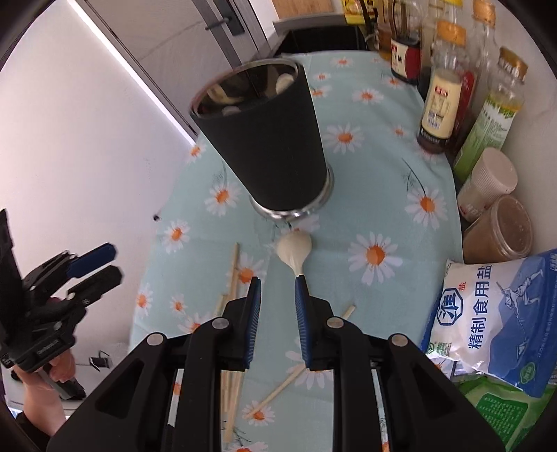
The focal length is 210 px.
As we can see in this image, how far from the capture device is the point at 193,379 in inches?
1.93

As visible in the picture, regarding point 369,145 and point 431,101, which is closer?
point 431,101

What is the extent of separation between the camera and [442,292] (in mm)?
166

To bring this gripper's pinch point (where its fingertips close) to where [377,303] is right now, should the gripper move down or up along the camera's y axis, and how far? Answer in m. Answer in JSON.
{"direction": "down", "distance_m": 0.040}

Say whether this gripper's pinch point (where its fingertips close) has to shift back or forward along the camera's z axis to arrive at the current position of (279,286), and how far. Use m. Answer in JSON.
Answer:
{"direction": "forward", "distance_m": 0.112}

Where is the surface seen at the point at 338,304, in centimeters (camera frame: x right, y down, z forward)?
(6.7, 7.9, 21.3)

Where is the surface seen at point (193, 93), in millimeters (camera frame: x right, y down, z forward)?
(-578, -952, 1178)

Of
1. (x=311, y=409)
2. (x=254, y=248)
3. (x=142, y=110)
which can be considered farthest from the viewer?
(x=142, y=110)

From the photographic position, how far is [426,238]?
0.204 meters

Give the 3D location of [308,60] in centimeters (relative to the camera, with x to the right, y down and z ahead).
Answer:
(8.5, -45.6, 43.3)

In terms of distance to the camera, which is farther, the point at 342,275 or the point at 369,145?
the point at 369,145

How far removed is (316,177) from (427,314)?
0.651 ft

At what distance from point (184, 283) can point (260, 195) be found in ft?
0.555

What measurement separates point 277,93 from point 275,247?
0.178 m

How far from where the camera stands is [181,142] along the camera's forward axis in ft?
5.237

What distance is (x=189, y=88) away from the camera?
1.125 metres

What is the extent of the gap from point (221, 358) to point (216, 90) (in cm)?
22.6

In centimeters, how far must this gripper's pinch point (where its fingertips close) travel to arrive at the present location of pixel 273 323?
11.9

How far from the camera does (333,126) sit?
1.017 feet

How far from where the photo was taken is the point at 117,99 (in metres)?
0.929

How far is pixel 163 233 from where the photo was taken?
1.096ft

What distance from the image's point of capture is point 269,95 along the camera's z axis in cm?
19.6

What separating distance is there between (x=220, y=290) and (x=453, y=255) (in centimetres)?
29.3

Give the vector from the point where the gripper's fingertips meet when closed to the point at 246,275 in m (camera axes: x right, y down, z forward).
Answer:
(-0.038, 0.019, 0.130)

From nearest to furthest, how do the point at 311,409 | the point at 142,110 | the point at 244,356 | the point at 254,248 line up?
the point at 244,356, the point at 311,409, the point at 254,248, the point at 142,110

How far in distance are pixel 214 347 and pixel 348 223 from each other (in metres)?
0.215

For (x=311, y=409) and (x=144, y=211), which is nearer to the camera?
(x=311, y=409)
